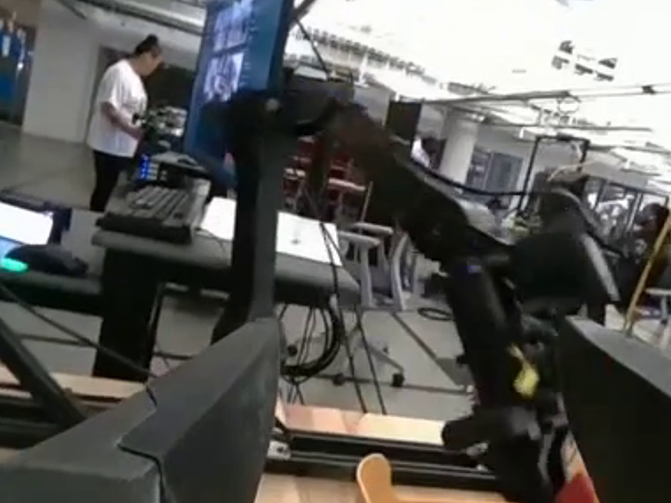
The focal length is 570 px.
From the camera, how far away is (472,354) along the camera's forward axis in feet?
1.493

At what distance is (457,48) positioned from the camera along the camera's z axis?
180.82 inches

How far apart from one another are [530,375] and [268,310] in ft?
0.991

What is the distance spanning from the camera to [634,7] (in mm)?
4397

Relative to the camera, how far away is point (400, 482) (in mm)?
683

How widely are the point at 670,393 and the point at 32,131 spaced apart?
232.13 inches

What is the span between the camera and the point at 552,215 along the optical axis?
460 millimetres

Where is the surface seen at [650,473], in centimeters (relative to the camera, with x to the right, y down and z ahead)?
(4.2, 3.0, 7.4)

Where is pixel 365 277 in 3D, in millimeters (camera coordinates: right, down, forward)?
(180, 149, 3327)

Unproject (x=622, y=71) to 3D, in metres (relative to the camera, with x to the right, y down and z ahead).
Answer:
(2.379, -1.494, 4.557)

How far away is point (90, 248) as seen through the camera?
1040mm

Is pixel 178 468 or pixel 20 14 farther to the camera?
pixel 20 14

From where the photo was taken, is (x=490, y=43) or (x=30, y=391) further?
(x=490, y=43)

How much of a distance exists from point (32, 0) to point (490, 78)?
3.851 meters

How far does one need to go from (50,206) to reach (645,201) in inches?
188.49

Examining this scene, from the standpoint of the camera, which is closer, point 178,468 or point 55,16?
point 178,468

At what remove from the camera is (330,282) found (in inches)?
41.77

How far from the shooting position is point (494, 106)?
15.557 feet

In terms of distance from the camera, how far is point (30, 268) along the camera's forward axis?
925 millimetres

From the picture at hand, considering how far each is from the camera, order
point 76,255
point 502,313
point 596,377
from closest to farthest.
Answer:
point 596,377 → point 502,313 → point 76,255

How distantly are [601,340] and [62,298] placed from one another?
95.7 cm

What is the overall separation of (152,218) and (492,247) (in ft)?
2.186

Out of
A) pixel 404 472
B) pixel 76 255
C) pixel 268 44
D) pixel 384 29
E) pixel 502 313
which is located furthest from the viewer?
pixel 384 29
